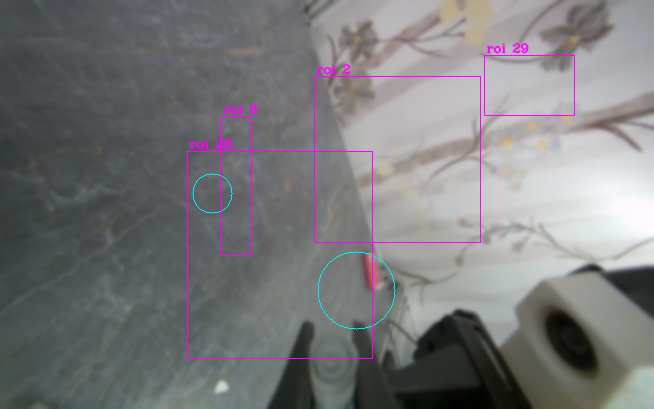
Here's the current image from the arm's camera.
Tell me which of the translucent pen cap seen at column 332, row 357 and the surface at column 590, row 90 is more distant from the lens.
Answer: the surface at column 590, row 90
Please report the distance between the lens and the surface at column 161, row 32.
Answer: about 0.211 meters
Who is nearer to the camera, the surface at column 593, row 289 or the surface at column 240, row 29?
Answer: the surface at column 593, row 289
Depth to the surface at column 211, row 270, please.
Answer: about 0.202 meters
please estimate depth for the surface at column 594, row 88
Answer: about 0.415 meters
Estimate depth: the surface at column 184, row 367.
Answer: about 0.170 meters
